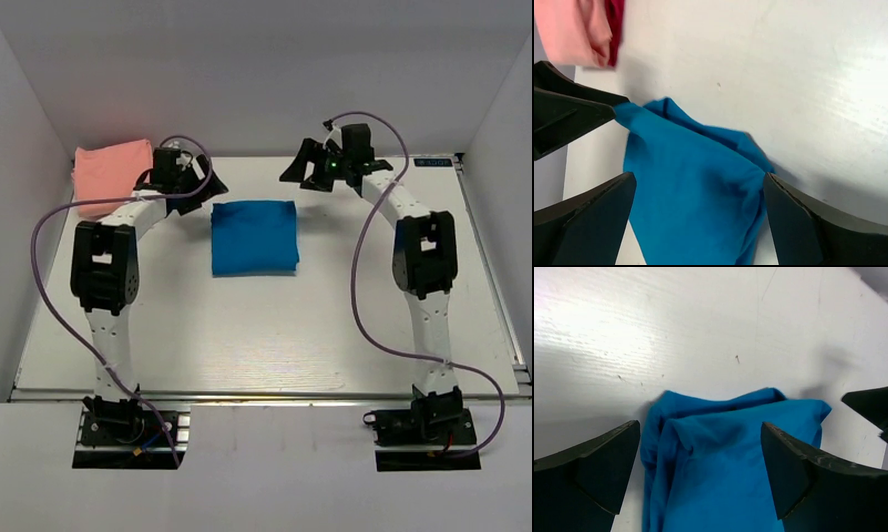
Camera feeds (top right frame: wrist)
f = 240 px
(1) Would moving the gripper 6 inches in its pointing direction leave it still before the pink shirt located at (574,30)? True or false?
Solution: True
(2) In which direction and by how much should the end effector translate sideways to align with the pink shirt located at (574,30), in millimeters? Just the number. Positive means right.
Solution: -213
